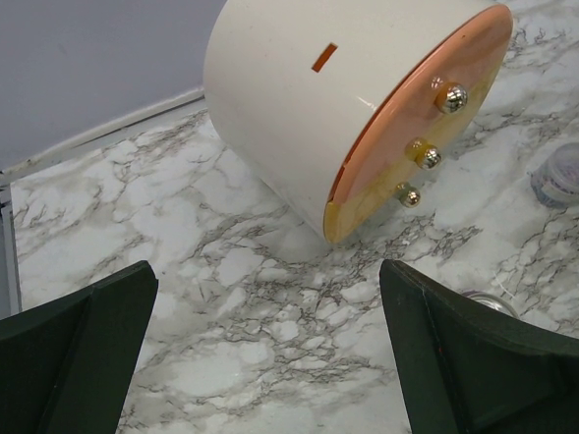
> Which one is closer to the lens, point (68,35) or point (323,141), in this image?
point (323,141)
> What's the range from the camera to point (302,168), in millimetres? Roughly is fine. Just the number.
299
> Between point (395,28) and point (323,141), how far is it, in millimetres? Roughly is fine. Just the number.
87
